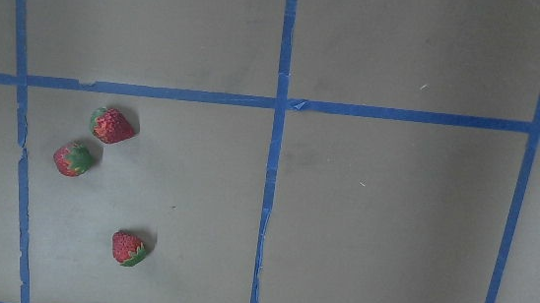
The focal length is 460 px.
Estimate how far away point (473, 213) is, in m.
0.440
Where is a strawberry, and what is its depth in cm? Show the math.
Location: (109, 125)
Opposite edges: (95, 111), (123, 139)
Apparent size = √((123 − 95)² + (139 − 111)²) = 40 px
True size ≈ 3.4 cm
Depth = focal length × true size ÷ apparent size = 460 × 3.4 ÷ 40 = 39.1 cm
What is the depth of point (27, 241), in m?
0.469
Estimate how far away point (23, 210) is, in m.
0.461
